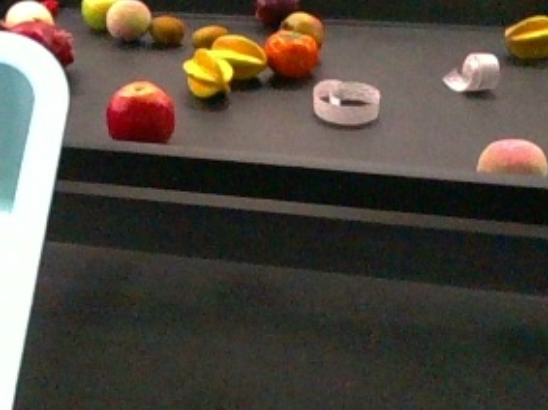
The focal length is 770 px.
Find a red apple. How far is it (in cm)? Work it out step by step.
Position in the image: (138, 111)
Edge pixels: (107, 112), (173, 112)
Size in the image = 173 - 107 = 66 px
Actual size ≈ 9.0 cm
Depth = focal length * actual size / size in the image = 770 * 9.0 / 66 = 105.0 cm
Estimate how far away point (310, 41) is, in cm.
126.2
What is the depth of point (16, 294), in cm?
34.8
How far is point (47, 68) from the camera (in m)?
0.39
